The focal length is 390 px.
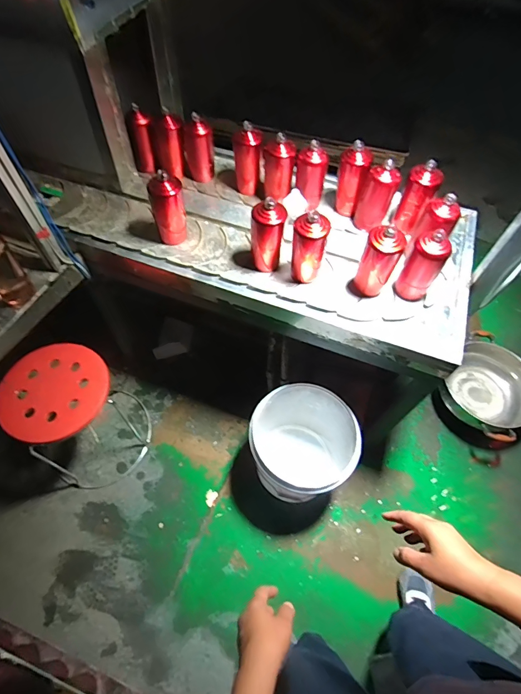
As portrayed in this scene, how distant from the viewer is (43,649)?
1082 mm

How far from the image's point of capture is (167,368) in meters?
1.652

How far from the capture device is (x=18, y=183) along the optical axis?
79.8cm

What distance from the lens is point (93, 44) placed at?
2.792 ft

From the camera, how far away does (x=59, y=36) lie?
37.91 inches

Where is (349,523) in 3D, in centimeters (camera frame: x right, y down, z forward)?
(30.4, 60.2, 136.7)

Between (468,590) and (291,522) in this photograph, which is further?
(291,522)

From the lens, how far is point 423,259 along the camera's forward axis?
871mm

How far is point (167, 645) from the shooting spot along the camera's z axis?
1205mm

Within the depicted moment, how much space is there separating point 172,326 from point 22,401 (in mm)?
644

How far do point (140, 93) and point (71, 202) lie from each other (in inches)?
15.92

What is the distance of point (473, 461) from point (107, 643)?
140.3 cm

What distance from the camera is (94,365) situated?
1146 millimetres

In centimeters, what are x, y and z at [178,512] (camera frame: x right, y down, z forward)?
(-28.6, 57.2, 137.1)

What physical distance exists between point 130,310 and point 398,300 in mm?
1017

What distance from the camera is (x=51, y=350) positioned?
1174 mm

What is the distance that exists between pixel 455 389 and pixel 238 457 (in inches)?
34.42

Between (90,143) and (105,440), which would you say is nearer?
(90,143)

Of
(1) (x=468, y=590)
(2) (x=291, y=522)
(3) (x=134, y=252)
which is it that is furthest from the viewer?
(2) (x=291, y=522)

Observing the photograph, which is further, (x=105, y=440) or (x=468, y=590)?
(x=105, y=440)

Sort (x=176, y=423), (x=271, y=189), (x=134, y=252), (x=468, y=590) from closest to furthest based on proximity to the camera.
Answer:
(x=468, y=590) → (x=134, y=252) → (x=271, y=189) → (x=176, y=423)

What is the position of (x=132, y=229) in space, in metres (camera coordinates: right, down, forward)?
(-0.362, -0.335, 1.072)

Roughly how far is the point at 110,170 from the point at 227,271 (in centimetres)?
50.0
